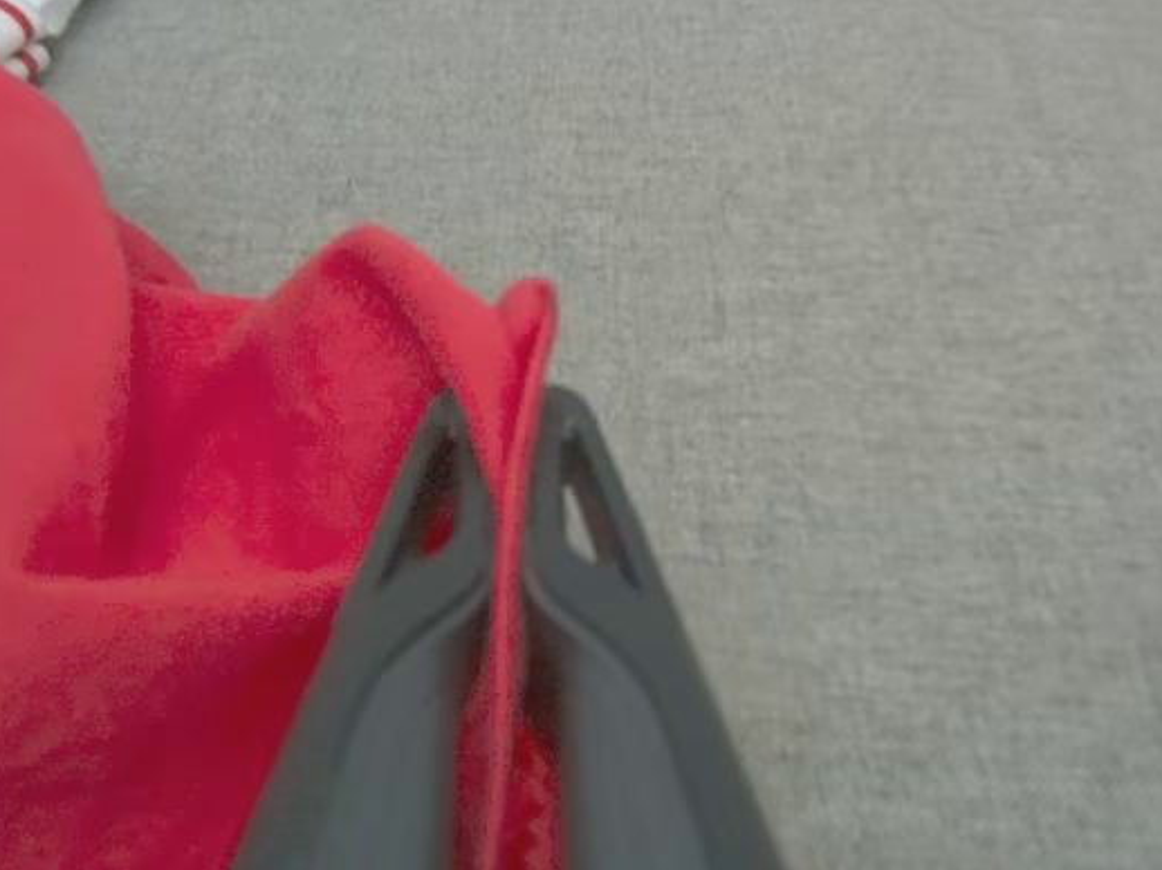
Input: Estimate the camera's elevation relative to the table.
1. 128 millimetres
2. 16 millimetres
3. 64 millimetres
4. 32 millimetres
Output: 1.
